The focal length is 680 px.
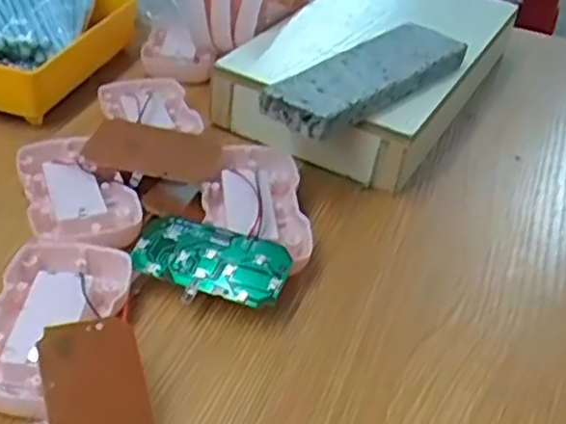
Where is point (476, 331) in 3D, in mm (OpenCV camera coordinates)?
(93, 57, 334)

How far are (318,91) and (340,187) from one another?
6.4cm

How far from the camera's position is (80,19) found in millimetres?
472

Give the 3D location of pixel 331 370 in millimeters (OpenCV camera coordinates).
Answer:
(21, 69, 300)

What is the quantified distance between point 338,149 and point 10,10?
239mm

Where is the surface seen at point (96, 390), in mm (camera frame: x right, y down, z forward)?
(-70, 68, 257)

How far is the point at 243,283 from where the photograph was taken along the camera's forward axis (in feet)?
1.021

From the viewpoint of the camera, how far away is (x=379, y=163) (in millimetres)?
404

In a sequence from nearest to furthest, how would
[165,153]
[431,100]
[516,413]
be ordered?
[516,413]
[165,153]
[431,100]

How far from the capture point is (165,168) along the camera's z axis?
1.219ft

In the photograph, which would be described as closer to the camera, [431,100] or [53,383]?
[53,383]

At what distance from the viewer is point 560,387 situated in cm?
31.2

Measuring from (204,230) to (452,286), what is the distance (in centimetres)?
13.0

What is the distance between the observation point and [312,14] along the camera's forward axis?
505 millimetres

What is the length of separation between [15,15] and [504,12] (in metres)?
0.364

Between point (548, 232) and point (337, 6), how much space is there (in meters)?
0.237

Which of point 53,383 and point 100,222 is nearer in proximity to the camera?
point 53,383

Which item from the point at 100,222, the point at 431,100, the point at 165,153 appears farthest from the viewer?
the point at 431,100

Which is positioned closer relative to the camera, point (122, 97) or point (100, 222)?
point (100, 222)

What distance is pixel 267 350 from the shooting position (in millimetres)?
303

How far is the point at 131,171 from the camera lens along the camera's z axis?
0.367m

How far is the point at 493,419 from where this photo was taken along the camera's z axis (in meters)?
0.291

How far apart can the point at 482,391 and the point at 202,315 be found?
12.8cm
